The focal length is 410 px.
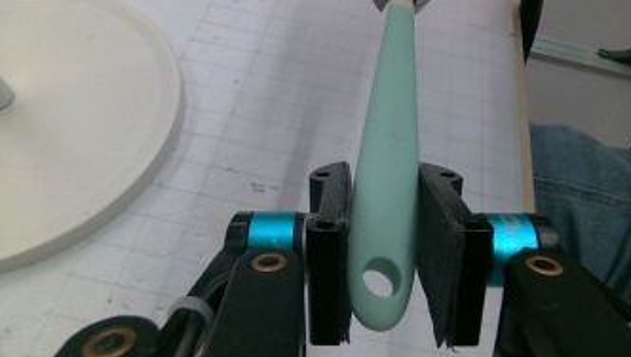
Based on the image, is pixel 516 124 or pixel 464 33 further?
pixel 464 33

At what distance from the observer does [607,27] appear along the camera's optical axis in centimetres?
126.3

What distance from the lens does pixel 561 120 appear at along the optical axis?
3.551 feet

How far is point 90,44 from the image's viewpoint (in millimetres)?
279

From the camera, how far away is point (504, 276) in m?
0.072

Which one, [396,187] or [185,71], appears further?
[185,71]

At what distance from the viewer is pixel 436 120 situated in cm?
27.9

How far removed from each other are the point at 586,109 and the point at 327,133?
3.734ft

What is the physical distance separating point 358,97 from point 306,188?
8.0 cm

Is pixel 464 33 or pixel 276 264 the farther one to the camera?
pixel 464 33

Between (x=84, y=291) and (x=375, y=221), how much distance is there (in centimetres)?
18.4

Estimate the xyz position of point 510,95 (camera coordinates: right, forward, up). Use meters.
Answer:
(0.143, 0.294, 0.061)

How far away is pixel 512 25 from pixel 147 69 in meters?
0.284

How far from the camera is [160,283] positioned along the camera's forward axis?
218 millimetres

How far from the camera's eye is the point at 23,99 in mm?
256

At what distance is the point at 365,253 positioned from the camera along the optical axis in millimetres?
87

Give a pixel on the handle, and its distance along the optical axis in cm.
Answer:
(384, 139), 10.6 cm

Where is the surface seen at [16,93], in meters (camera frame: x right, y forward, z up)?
(-0.179, 0.258, 0.051)
